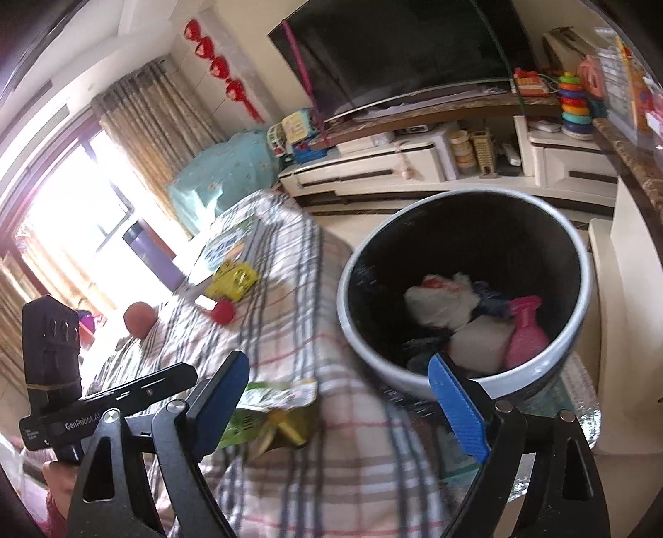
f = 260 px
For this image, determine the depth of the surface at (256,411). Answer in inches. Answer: 5.8 inches
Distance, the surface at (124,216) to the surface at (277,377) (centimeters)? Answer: 390.1 centimeters
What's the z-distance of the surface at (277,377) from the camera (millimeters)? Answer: 208 millimeters
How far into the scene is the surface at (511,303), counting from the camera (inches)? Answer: 8.8 inches
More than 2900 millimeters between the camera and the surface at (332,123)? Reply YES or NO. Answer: NO
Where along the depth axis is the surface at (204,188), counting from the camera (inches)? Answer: 64.3 inches
